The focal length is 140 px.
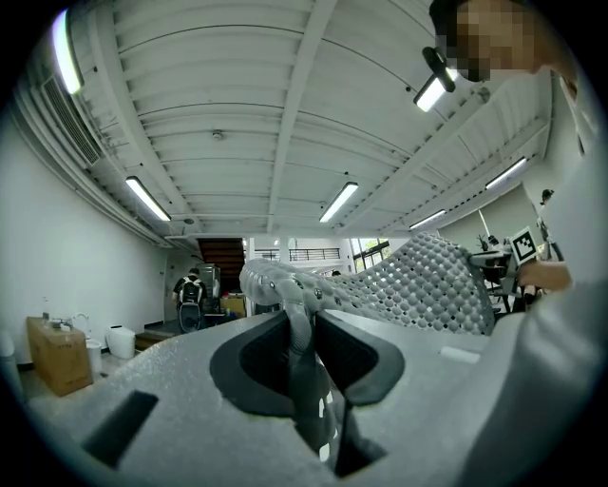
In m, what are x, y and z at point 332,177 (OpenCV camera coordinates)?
(0.461, -0.991, 2.135)

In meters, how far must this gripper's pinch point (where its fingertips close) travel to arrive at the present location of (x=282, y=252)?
3.457

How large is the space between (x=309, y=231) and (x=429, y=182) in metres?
3.095

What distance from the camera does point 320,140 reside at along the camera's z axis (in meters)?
1.491

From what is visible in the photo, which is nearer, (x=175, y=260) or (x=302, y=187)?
(x=302, y=187)

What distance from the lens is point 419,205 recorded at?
322.1 cm

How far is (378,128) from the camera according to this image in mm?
1338

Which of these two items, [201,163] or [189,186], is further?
[189,186]

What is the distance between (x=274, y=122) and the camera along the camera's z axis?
1.225m

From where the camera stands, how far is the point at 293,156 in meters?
1.694

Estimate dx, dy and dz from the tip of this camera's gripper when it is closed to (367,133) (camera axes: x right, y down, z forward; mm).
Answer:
(754, -1334, 1297)

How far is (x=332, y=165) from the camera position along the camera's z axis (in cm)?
190.7

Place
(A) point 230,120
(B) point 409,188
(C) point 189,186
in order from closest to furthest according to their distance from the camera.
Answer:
(A) point 230,120
(C) point 189,186
(B) point 409,188

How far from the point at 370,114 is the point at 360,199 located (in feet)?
5.768

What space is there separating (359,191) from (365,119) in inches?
56.57

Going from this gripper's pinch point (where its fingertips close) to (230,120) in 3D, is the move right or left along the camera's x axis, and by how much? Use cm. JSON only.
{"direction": "left", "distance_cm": 75.4}

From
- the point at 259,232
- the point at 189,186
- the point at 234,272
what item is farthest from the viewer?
the point at 234,272

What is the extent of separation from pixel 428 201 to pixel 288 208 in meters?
3.619

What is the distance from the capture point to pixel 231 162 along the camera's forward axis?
1625mm

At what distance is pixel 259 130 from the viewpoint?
129.5cm

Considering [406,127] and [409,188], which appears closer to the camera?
[406,127]

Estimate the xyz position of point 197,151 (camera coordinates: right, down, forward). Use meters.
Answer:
(-1.303, -1.081, 1.345)

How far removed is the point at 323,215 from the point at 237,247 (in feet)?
8.743

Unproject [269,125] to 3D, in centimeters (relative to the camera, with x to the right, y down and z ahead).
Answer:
(-36.2, -121.1, 124.9)

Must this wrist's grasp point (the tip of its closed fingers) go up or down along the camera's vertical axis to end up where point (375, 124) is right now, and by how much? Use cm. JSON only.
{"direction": "up", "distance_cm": 139.1}

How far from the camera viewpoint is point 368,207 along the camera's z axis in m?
2.760

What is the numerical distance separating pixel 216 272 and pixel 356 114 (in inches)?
157.02
